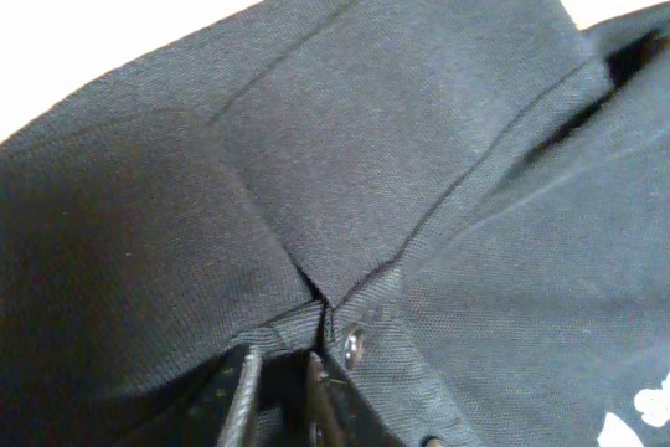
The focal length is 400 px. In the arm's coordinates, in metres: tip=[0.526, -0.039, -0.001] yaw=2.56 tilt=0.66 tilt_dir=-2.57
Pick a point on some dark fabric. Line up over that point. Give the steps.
Dark fabric: at (388, 160)
Going straight down, the gripper lands at: (280, 367)
Gap right in the picture ≈ 0.037 m
Gap up in the picture ≈ 0.057 m
Picture right, in the arm's axes = (cos(yaw), sin(yaw)) = (cos(2.56), sin(2.56)) = (-0.836, 0.549)
Picture up, in the arm's axes = (-sin(yaw), cos(yaw)) = (-0.549, -0.836)
Move = gap right × picture right + gap up × picture up = 0.037 × (-0.836, 0.549) + 0.057 × (-0.549, -0.836) = (-0.062, -0.027) m
New position = tip + move = (0.526, -0.039) + (-0.062, -0.027) = (0.464, -0.066) m
Length of the move = √((-0.062)² + (-0.027)²) = 0.068 m
Lined up to begin with (within 0.02 m)? 0.068 ≥ 0.02, so no
